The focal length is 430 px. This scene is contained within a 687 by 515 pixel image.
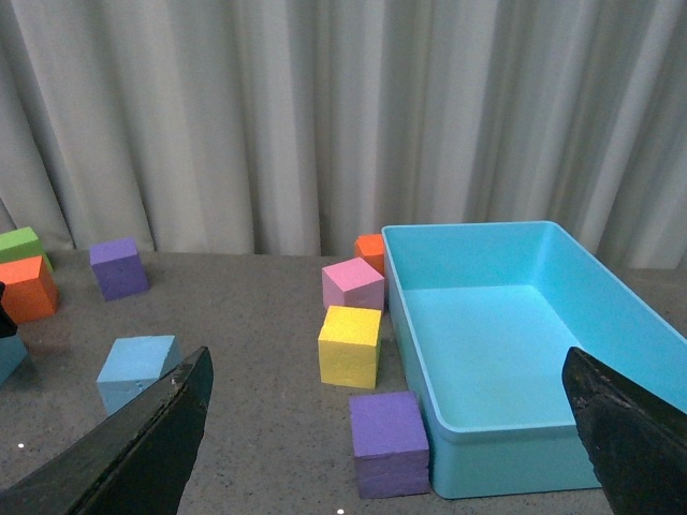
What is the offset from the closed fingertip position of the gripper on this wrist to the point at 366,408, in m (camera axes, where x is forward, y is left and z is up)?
(0.262, -0.011, -0.101)

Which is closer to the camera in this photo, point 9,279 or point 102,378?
point 102,378

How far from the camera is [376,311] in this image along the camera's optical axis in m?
0.469

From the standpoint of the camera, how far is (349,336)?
0.434 meters

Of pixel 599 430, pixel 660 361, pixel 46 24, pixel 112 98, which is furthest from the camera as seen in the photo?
pixel 112 98

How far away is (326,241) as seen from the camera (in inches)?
29.85

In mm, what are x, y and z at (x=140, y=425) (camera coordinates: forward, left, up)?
(72, 35, -28)

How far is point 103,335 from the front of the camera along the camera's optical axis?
0.539m

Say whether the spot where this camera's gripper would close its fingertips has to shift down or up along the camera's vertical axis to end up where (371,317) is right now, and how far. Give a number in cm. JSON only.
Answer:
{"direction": "down", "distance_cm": 3.6}

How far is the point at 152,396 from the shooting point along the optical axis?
0.261 feet

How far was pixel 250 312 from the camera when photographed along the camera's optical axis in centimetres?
57.7

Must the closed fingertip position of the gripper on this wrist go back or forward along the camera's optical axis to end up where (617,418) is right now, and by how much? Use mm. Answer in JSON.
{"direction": "back", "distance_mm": 19}

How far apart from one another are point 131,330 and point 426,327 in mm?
378

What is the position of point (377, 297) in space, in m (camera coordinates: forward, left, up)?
(0.542, -0.042, -0.044)

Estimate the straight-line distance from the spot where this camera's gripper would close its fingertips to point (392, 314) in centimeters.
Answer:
44.6

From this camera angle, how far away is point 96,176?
0.642 meters

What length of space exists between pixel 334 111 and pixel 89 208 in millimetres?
411

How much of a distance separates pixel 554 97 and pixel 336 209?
36.0cm

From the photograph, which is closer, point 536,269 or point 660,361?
point 660,361

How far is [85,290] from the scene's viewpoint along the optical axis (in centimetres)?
62.7

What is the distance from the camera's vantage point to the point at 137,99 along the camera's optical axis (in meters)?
0.612

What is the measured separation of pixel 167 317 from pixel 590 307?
528 millimetres

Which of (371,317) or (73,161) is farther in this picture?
(73,161)

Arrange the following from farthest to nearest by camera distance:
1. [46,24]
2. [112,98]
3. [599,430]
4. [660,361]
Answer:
[112,98], [46,24], [660,361], [599,430]

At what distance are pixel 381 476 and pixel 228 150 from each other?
487mm

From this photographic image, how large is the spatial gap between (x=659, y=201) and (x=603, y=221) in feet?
0.265

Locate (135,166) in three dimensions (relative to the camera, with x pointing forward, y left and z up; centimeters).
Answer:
(66.5, 32.6, 15.0)
